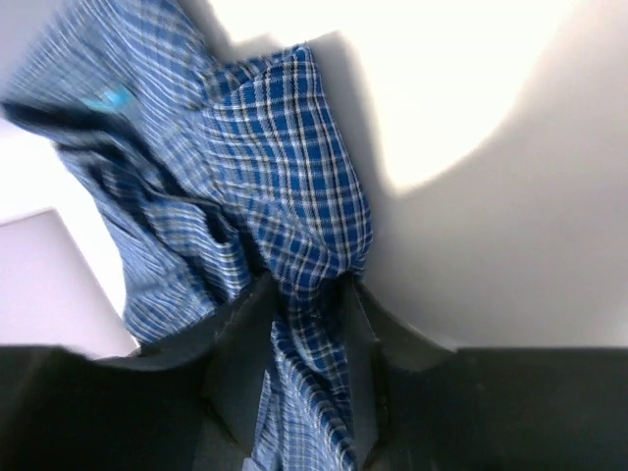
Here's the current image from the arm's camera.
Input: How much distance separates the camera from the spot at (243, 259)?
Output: Approximately 16.3cm.
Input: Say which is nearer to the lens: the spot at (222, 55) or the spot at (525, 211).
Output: Pretty sure it's the spot at (525, 211).
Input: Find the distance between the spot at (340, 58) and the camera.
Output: The camera is 10.6cm from the spot at (340, 58).
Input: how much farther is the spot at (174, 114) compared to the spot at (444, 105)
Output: Around 6.7cm, I think.
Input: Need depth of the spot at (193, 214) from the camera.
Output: It's roughly 16.8cm from the lens.
